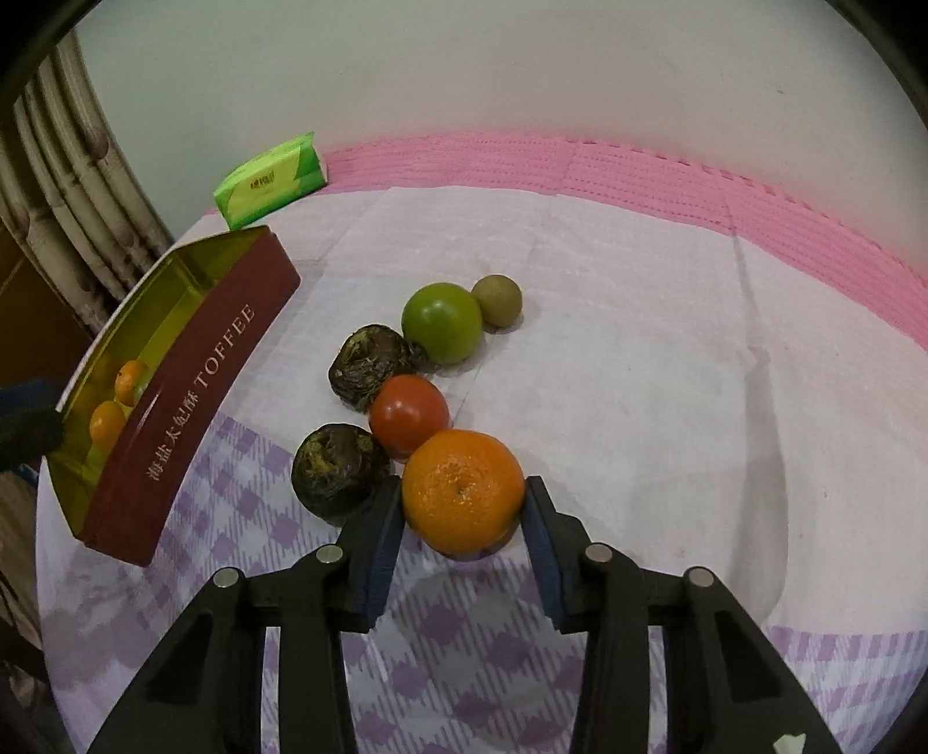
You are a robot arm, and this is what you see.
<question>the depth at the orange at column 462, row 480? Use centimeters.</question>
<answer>About 10.1 centimeters</answer>
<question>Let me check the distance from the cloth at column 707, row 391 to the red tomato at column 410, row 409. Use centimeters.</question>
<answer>About 13.0 centimeters</answer>
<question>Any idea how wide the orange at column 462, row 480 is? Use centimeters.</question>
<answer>About 3.7 centimeters</answer>
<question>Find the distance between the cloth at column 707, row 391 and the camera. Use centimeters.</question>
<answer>About 13.4 centimeters</answer>
